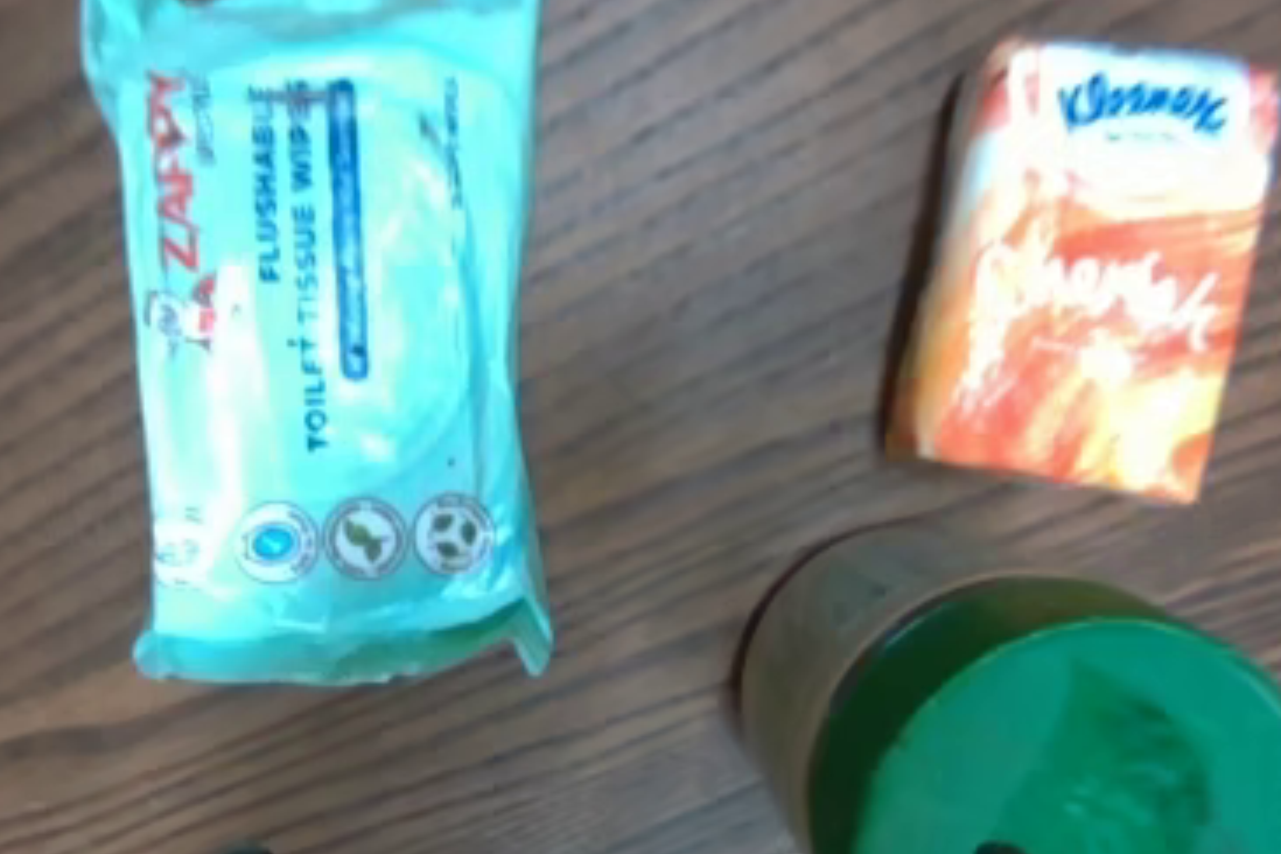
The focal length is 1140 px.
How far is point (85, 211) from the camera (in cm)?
21.4
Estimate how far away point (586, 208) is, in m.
0.218
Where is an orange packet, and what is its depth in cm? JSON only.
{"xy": [1114, 138], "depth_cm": 19.5}
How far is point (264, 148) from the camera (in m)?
0.188
